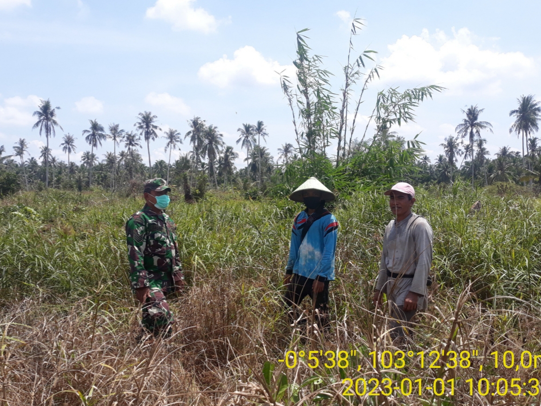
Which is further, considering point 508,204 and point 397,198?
point 508,204

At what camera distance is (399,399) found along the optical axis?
4.85 ft

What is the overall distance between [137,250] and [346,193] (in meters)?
4.27

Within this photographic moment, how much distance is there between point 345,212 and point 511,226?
209 cm

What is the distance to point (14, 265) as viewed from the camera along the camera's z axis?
4.59 metres

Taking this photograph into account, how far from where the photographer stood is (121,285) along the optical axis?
426cm

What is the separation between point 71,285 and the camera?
4.19m

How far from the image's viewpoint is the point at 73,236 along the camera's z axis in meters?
5.29

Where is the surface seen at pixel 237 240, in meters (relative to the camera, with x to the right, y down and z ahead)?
(-0.45, 0.50, 5.00)

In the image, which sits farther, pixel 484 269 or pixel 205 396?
pixel 484 269

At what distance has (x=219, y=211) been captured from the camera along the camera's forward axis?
676 centimetres

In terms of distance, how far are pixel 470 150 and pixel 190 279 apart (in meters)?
50.7

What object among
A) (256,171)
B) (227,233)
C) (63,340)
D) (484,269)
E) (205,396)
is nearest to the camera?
(205,396)

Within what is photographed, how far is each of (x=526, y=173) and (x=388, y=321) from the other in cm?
3417

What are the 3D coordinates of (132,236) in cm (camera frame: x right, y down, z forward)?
(-114, 28, 308)

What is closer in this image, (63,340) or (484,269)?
(63,340)

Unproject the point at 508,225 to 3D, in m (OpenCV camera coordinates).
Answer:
(3.04, 0.28, 4.68)

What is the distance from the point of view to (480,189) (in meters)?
6.47

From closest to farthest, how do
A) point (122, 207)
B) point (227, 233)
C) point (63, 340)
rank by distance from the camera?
point (63, 340) < point (227, 233) < point (122, 207)

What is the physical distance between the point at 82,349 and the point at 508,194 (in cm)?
713

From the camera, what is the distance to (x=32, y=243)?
4949mm

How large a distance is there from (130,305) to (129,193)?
11396 millimetres

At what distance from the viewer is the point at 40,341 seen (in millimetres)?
2450
